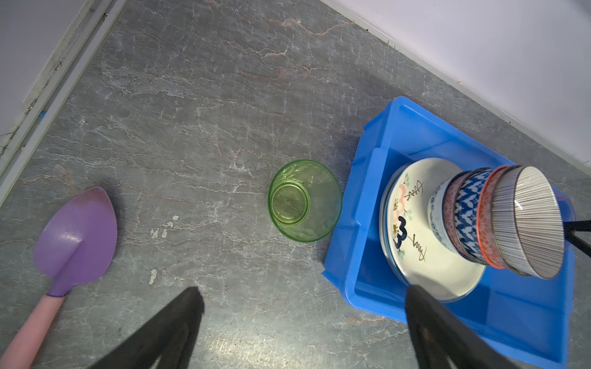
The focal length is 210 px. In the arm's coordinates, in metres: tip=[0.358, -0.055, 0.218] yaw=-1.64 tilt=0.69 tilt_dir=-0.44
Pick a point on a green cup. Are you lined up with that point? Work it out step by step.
Green cup: pixel (304, 190)
Spot straight below the gripper: (254, 247)
Error right in the image ≈ 0.073 m
Error up in the image ≈ 0.076 m
Image right, in the arm's axes = (cos(yaw), sin(yaw)) = (cos(-1.64), sin(-1.64)) = (-0.069, -0.998)
Image up, in the arm's axes = (-sin(yaw), cos(yaw)) = (0.998, -0.069)
Move = error right * image right + error up * image up = 0.073 * (-0.069, -0.998) + 0.076 * (0.998, -0.069) = (0.071, -0.078) m
Goal = tip + move = (0.358, -0.055) + (0.071, -0.078) = (0.429, -0.133) m
Distance to move = sqrt(0.071^2 + (-0.078)^2) = 0.105 m
Lined up (within 0.02 m)? 0.105 >= 0.02, so no
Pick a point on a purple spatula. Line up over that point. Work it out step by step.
Purple spatula: pixel (74, 247)
Spot straight below the gripper: (254, 247)
Error right in the image ≈ -0.197 m
Error up in the image ≈ 0.007 m
Image right, in the arm's axes = (cos(yaw), sin(yaw)) = (cos(-1.64), sin(-1.64)) = (-0.069, -0.998)
Image up, in the arm's axes = (-sin(yaw), cos(yaw)) = (0.998, -0.069)
Move = error right * image right + error up * image up = -0.197 * (-0.069, -0.998) + 0.007 * (0.998, -0.069) = (0.021, 0.196) m
Goal = tip + move = (0.358, -0.055) + (0.021, 0.196) = (0.379, 0.141) m
Distance to move = sqrt(0.021^2 + 0.196^2) = 0.197 m
Already lined up (within 0.02 m)? 0.197 >= 0.02, so no
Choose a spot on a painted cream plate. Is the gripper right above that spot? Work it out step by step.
Painted cream plate: pixel (429, 267)
Spot straight below the gripper: (254, 247)
Error right in the image ≈ 0.261 m
Error up in the image ≈ -0.032 m
Image right, in the arm's axes = (cos(yaw), sin(yaw)) = (cos(-1.64), sin(-1.64)) = (-0.069, -0.998)
Image up, in the arm's axes = (-sin(yaw), cos(yaw)) = (0.998, -0.069)
Move = error right * image right + error up * image up = 0.261 * (-0.069, -0.998) + (-0.032) * (0.998, -0.069) = (-0.050, -0.258) m
Goal = tip + move = (0.358, -0.055) + (-0.050, -0.258) = (0.308, -0.313) m
Distance to move = sqrt((-0.050)^2 + (-0.258)^2) = 0.263 m
Lined up (within 0.02 m)? 0.263 >= 0.02, so no
